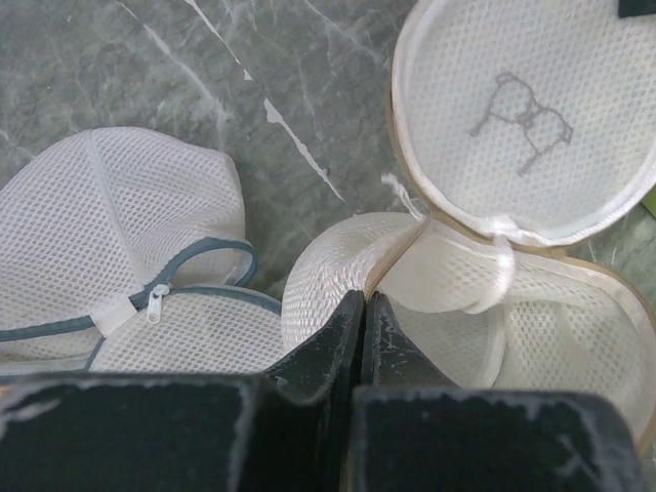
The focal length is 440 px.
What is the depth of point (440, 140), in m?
0.207
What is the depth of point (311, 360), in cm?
8.7
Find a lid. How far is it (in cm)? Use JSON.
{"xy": [526, 128], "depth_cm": 21.8}
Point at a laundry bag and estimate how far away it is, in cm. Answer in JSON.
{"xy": [110, 228], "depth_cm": 28.2}
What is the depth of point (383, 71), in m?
0.349
